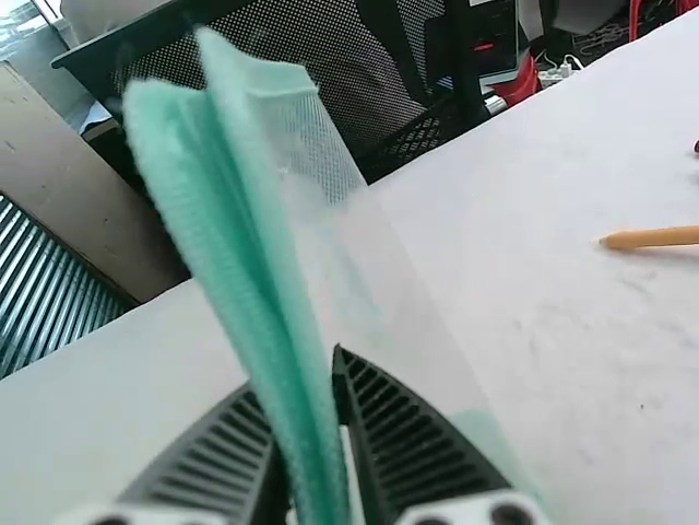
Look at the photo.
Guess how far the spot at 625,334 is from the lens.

237mm.

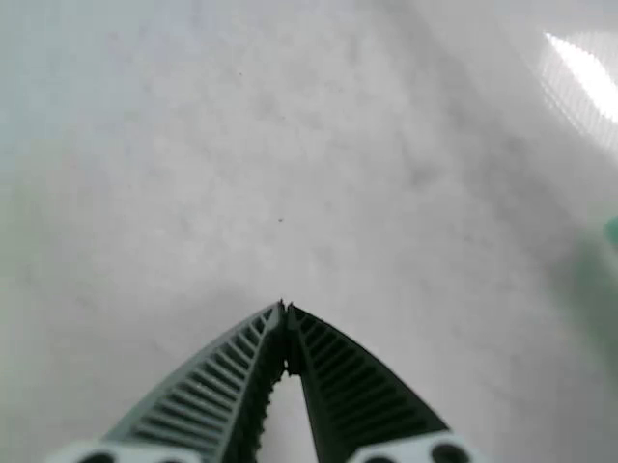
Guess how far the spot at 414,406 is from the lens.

89mm.

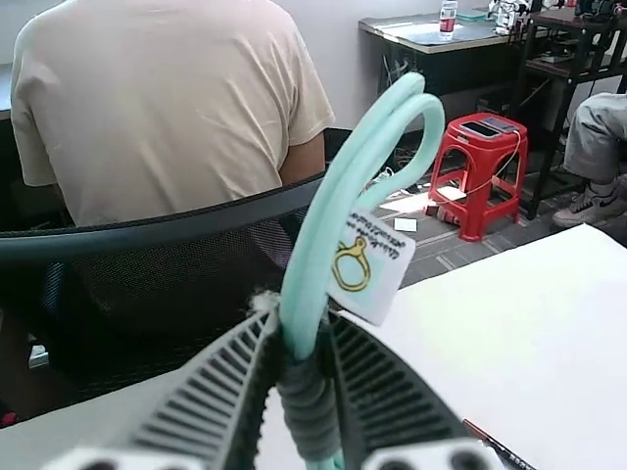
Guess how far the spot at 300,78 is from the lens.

658mm.

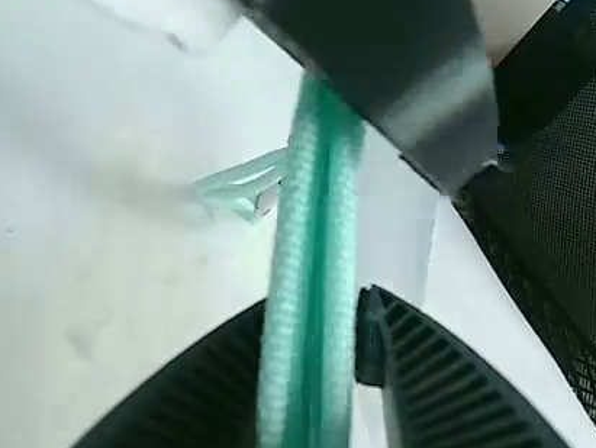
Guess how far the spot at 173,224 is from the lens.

326mm.

